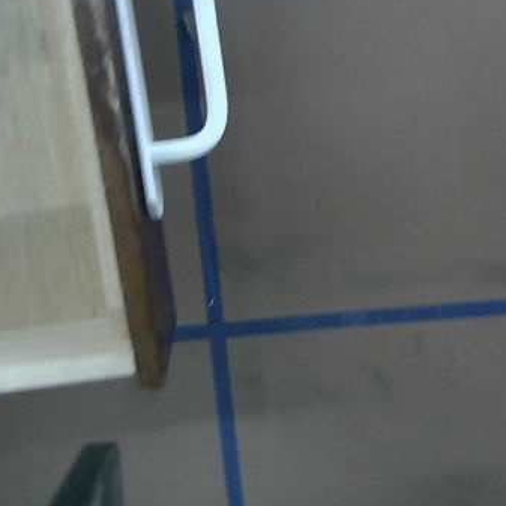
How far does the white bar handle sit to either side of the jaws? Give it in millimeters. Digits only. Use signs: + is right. -45
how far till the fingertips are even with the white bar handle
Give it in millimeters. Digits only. 98
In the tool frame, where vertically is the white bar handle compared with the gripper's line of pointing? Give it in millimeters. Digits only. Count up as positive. 68
